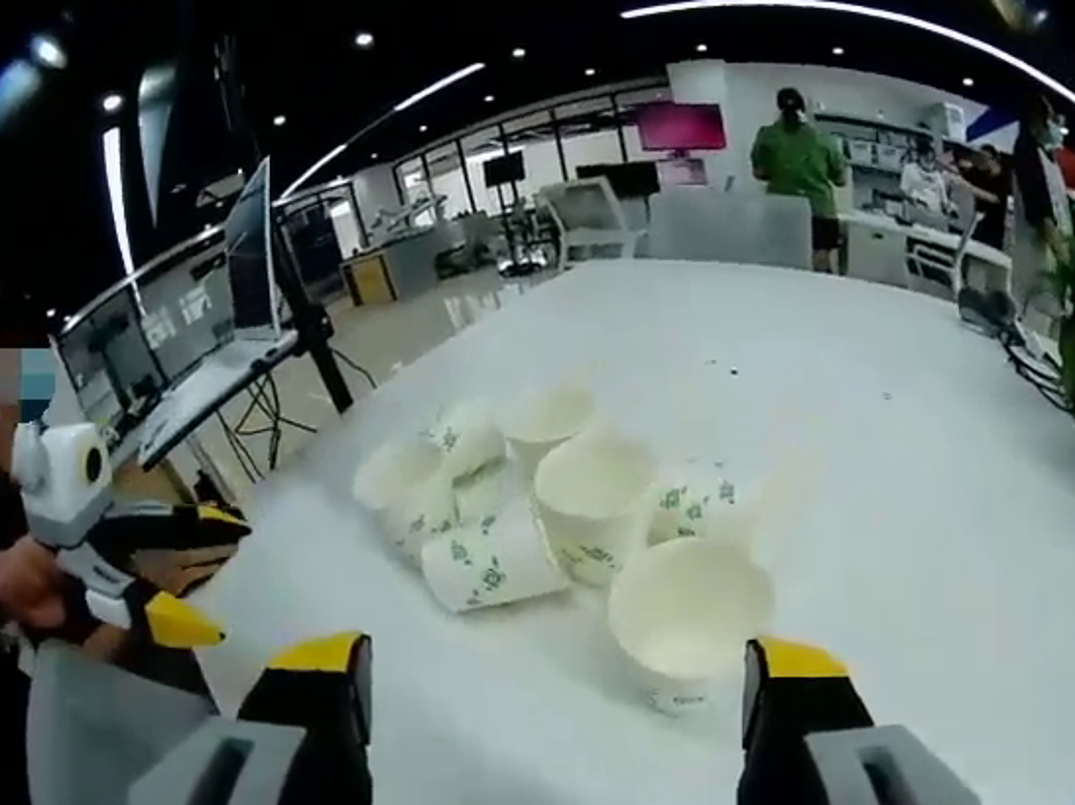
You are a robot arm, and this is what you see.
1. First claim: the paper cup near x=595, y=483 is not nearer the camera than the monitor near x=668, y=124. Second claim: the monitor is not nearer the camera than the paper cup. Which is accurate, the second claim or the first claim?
the second claim
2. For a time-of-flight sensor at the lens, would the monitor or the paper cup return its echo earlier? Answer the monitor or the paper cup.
the paper cup
